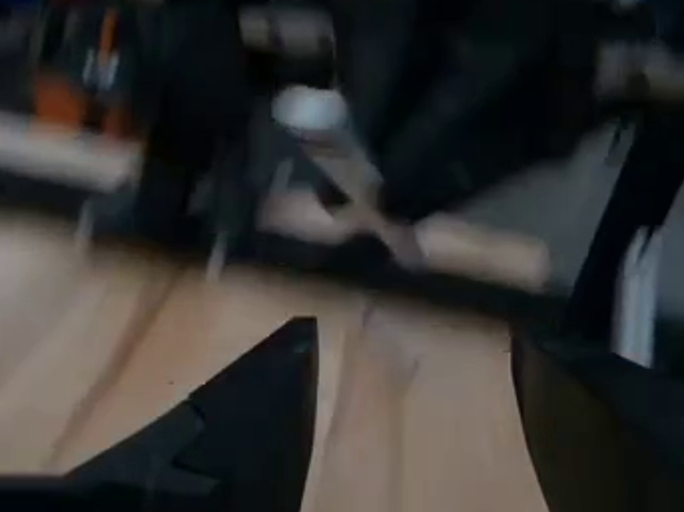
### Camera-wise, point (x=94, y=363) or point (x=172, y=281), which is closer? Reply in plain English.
In the depth comparison of point (x=94, y=363) and point (x=172, y=281), the closer one is point (x=94, y=363).

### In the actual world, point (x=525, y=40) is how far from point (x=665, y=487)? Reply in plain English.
Point (x=665, y=487) lies at a distance from point (x=525, y=40) of about 5.4 inches.

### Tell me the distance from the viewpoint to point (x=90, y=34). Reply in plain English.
The distance from the camera to point (x=90, y=34) comes out to 88.6 inches.

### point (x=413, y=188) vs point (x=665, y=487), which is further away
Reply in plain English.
For point (x=413, y=188) versus point (x=665, y=487), the deeper object is point (x=413, y=188).

